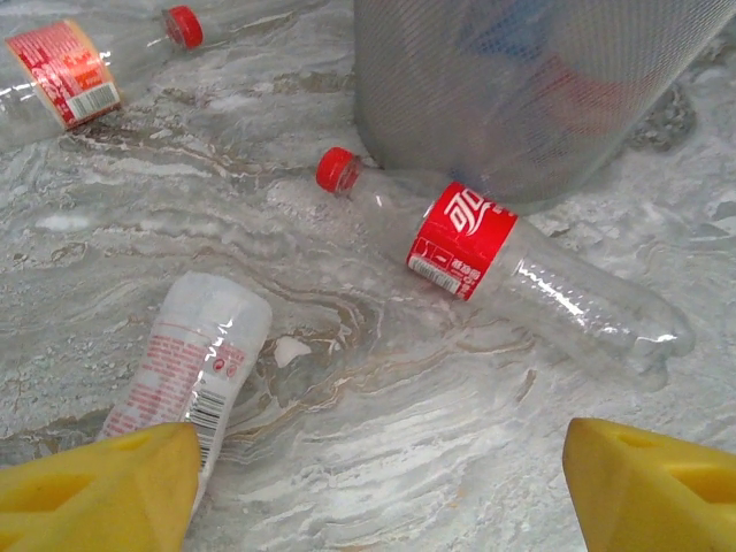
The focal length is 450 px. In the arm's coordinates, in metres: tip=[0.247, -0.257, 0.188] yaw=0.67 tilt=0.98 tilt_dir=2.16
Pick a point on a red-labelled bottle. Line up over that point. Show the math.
Red-labelled bottle: pixel (460, 236)
Going straight down, the gripper lands at: (342, 504)
Offset right in the image ≈ 0.060 m
Offset up in the image ≈ 0.134 m
Image right, in the arm's axes = (cos(yaw), sin(yaw)) = (cos(0.67), sin(0.67)) = (0.784, 0.621)
Image up, in the arm's axes = (-sin(yaw), cos(yaw)) = (-0.621, 0.784)
Move = offset right × image right + offset up × image up = 0.060 × (0.784, 0.621) + 0.134 × (-0.621, 0.784) = (-0.036, 0.142) m
Target = tip + move = (0.247, -0.257) + (-0.036, 0.142) = (0.211, -0.115) m
Length of the move = √((-0.036)² + 0.142²) = 0.146 m
Lined up already (within 0.02 m)? 0.146 ≥ 0.02, so no
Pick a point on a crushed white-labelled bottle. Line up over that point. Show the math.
Crushed white-labelled bottle: pixel (196, 355)
Going straight down, the gripper lands at: (342, 504)
Offset right in the image ≈ -0.074 m
Offset up in the image ≈ 0.059 m
Image right, in the arm's axes = (cos(yaw), sin(yaw)) = (cos(0.67), sin(0.67)) = (0.784, 0.621)
Image up, in the arm's axes = (-sin(yaw), cos(yaw)) = (-0.621, 0.784)
Move = offset right × image right + offset up × image up = -0.074 × (0.784, 0.621) + 0.059 × (-0.621, 0.784) = (-0.095, 0.000) m
Target = tip + move = (0.247, -0.257) + (-0.095, 0.000) = (0.152, -0.257) m
Length of the move = √((-0.095)² + 0.000²) = 0.095 m
Lined up already (within 0.02 m)? 0.095 ≥ 0.02, so no
